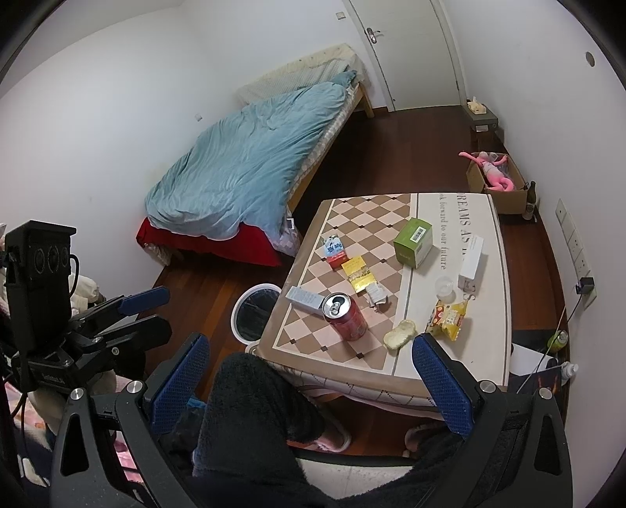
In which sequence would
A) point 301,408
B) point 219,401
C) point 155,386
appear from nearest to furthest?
point 155,386 < point 219,401 < point 301,408

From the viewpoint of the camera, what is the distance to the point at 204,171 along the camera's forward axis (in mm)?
1524

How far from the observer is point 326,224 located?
755 mm

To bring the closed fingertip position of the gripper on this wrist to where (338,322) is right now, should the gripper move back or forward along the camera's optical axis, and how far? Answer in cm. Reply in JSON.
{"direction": "forward", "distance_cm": 29.2}

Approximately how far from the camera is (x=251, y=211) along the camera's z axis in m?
0.91

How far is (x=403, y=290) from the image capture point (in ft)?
1.68

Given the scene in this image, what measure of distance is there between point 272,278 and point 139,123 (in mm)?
1980

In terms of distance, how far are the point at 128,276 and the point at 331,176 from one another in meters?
1.90

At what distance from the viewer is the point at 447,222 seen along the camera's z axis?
56.5 cm

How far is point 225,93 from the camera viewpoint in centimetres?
230.3

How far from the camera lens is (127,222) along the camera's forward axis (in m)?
1.60

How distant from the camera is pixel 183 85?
1.82 metres

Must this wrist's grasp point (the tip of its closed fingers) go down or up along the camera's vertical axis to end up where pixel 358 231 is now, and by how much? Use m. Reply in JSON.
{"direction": "up", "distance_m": 0.135}

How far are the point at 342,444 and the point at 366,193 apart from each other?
1376 millimetres

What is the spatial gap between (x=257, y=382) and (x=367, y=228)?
501 mm

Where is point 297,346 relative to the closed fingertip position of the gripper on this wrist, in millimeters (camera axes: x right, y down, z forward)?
(-32, 152, 408)

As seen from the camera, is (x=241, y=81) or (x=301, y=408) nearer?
(x=301, y=408)

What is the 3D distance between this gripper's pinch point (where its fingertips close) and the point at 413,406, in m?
0.39

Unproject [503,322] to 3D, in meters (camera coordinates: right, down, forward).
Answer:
(0.386, 0.115, 0.361)

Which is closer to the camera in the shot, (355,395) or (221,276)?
(355,395)

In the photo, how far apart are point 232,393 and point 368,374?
0.970 feet

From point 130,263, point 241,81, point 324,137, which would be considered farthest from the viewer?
point 241,81

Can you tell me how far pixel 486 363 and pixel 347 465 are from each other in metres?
0.33

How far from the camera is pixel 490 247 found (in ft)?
1.53

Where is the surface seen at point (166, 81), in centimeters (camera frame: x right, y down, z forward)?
(-152.5, -194.3, 163.9)

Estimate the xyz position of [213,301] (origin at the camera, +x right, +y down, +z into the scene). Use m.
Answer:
(-0.635, 0.237, 1.464)
